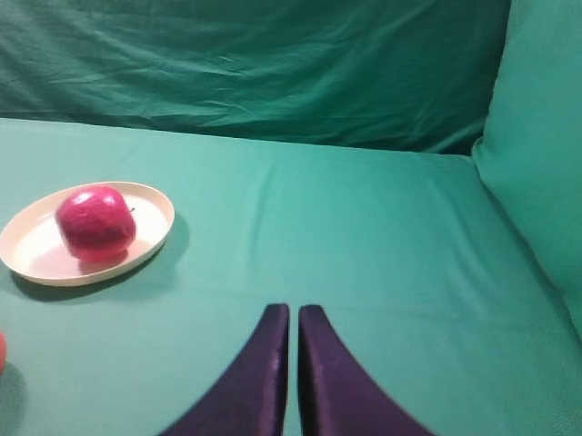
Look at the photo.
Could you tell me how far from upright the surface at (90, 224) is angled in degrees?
29 degrees
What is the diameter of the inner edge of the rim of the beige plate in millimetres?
177 millimeters
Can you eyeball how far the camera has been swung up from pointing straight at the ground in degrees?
54 degrees
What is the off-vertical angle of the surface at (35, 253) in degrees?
89 degrees
